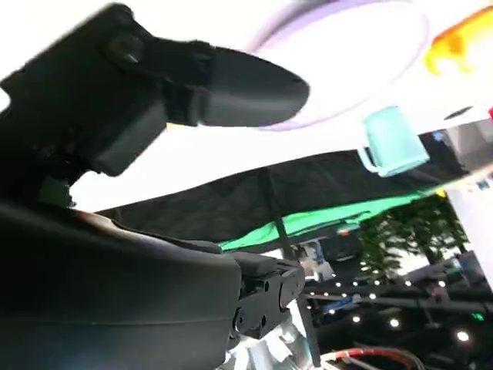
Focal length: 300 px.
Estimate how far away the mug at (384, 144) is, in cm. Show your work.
Actual span ≈ 9.3 cm
Opposite edges: (360, 157), (414, 129)
Apparent span = sqrt((414 - 360)^2 + (157 - 129)^2) = 61 px
Distance from the camera = focal length * actual span / apparent span = 300 * 9.3 / 61 = 45.7 cm
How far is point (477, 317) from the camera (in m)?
3.969
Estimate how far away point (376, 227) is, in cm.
382.5
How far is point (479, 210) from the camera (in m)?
2.058
